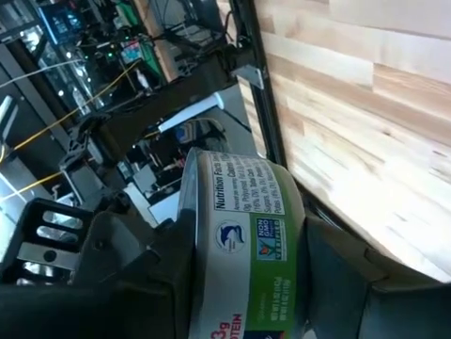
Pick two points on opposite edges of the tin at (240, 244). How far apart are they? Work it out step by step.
Actual span: about 3.1 cm
Edge pixels: (194, 244), (303, 244)
Apparent span = 303 - 194 = 109 px
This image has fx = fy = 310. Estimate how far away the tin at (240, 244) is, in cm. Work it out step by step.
Distance from the camera = focal length * actual span / apparent span = 310 * 3.1 / 109 = 8.8 cm
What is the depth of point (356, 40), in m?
0.412
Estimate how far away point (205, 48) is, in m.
0.656
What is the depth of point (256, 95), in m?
0.787
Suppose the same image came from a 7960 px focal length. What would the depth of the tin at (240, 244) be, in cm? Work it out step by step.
Distance from the camera = focal length * actual span / apparent span = 7960 * 3.1 / 109 = 226.4 cm
